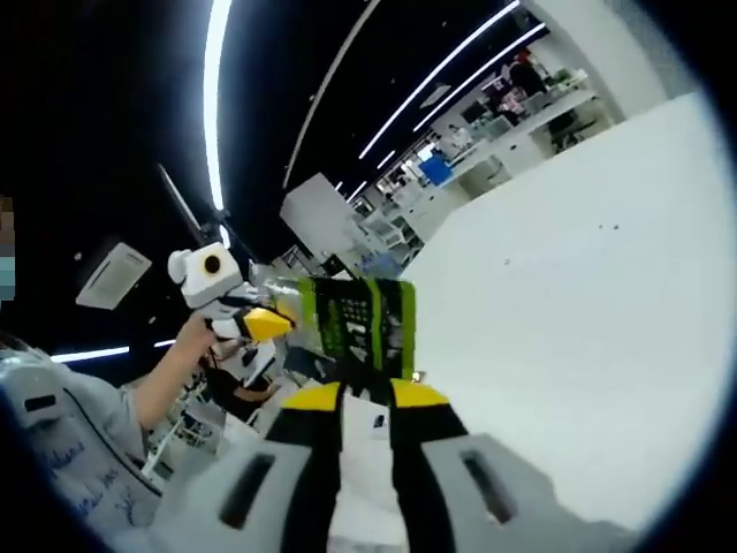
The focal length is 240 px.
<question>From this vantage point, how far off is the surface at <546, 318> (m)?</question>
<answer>It's about 0.24 metres away.</answer>
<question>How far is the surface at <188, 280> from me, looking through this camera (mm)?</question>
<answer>It's roughly 234 millimetres from the lens.</answer>
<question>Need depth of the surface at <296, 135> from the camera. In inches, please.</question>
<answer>125 inches, roughly.</answer>
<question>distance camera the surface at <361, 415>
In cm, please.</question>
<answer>It's 35 centimetres away.</answer>
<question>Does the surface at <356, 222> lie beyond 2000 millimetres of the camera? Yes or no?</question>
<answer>Yes</answer>
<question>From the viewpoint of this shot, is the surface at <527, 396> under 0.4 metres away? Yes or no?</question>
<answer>Yes</answer>
